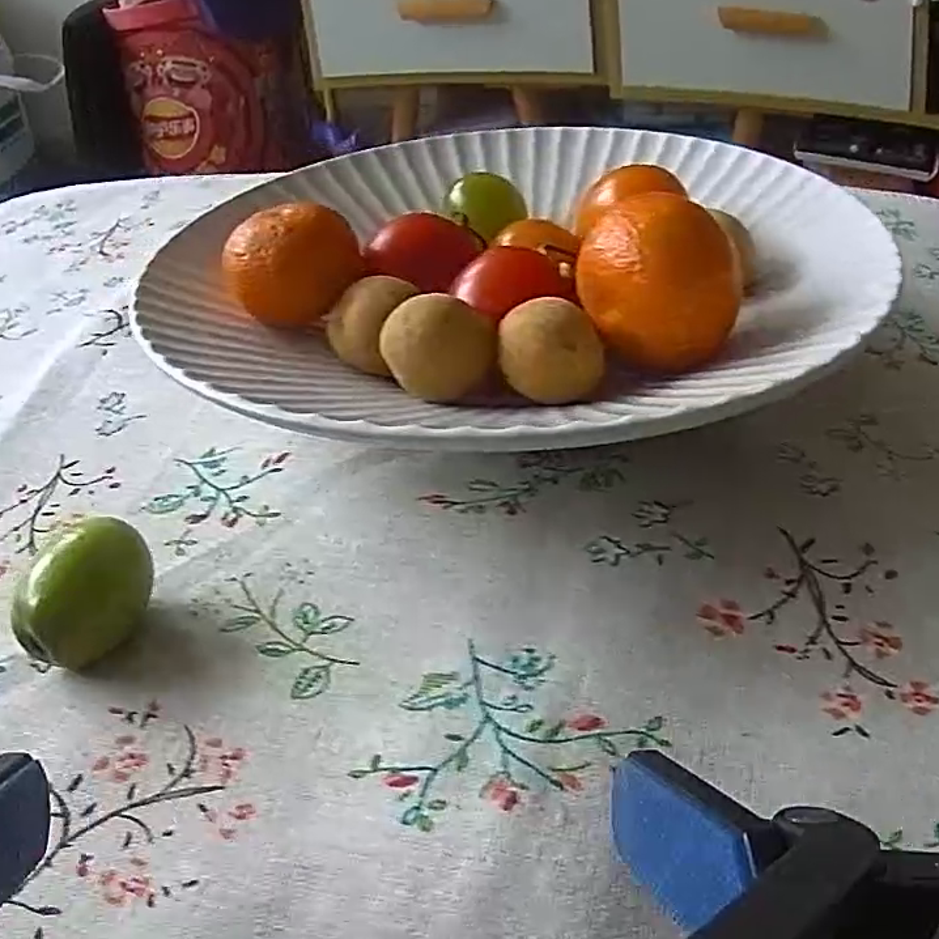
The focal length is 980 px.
> Gust hitting the green fruit located at (x=79, y=602) on its centre-facing side: would it move right or left in the photo?
(A) right (B) left
(B)
> Suppose the arm on whichever side of the frame is closer handles the green fruit located at (x=79, y=602). Is that the right-side arm?
(A) no (B) yes
(A)
> Where should a text box go to avoid covering the white ribbed plate located at (x=828, y=260), left or right?
(A) left (B) right
(A)
